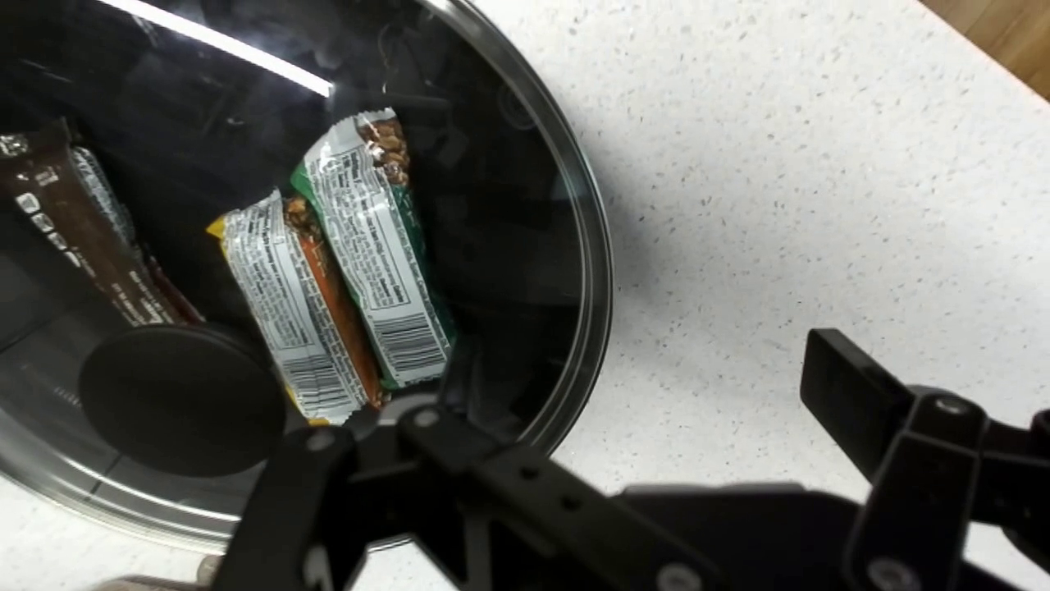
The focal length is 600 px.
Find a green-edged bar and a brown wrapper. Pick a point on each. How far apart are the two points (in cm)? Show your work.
Green-edged bar: at (373, 254), depth ≈ 25.4 cm
Brown wrapper: at (78, 222), depth ≈ 24.0 cm
Offset in the image plane ≈ 11.5 cm
Depth offset = 25.4 − 24.0 = 1.4 cm
Straight-line distance = √(offset in the image plane² + depth offset²) = √(11.5² + 1.4²) = 11.6 cm
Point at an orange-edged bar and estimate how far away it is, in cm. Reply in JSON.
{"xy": [295, 320], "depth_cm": 26.7}
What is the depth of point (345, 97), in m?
0.250
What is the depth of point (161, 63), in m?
0.239
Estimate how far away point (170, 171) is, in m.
0.261
